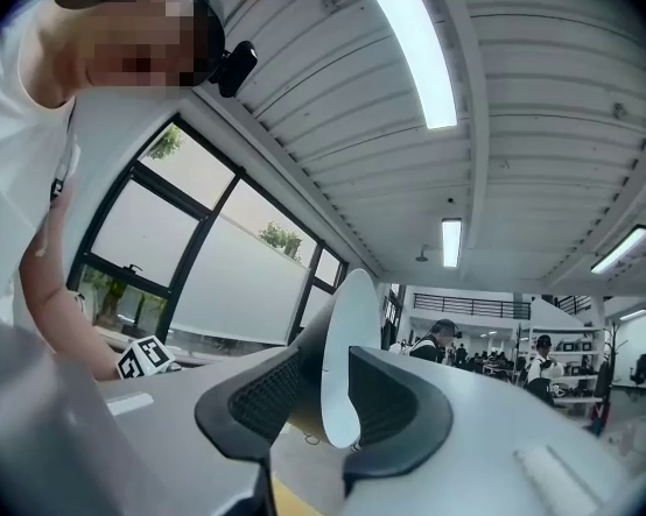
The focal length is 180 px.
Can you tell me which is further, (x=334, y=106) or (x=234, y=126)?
(x=234, y=126)

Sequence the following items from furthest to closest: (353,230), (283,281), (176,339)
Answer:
1. (353,230)
2. (283,281)
3. (176,339)

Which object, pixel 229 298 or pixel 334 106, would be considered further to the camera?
pixel 229 298

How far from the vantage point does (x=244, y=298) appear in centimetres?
194.2

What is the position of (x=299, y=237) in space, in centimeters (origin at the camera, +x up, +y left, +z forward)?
(32.1, 36.3, 264.6)

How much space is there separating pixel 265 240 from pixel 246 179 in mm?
770

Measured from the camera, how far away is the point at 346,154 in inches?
63.75

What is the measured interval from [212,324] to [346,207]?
2248 millimetres

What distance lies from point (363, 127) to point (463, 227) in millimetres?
1797

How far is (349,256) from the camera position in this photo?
334.4cm

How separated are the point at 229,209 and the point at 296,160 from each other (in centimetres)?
94.8

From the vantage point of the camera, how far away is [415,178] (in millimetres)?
1614

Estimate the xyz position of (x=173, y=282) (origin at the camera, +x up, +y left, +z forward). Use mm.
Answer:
(-218, 1360, 1305)

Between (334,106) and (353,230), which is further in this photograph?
(353,230)

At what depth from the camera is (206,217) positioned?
4.988 feet

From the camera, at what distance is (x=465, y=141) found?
1051 mm

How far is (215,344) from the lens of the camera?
1.665m

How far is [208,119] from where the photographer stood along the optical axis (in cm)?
120.5

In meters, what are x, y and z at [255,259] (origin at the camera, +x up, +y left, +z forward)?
(-0.013, 0.818, 2.065)

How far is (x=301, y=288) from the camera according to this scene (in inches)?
106.16

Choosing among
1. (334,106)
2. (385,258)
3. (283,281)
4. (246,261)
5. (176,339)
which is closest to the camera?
(334,106)

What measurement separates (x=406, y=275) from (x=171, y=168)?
448.3 cm

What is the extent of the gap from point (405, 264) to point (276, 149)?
3.184 metres
